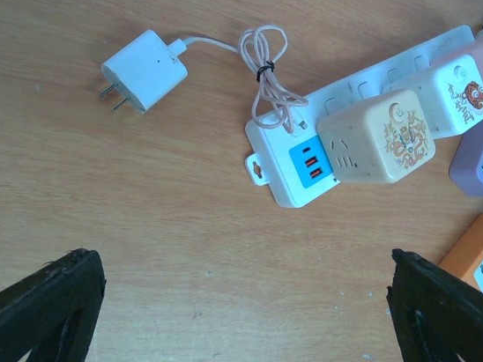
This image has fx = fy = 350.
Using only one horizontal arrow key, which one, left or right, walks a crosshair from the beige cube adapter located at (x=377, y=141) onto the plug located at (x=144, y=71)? Left.
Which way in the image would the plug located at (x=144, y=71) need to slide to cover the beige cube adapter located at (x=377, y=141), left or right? Right.
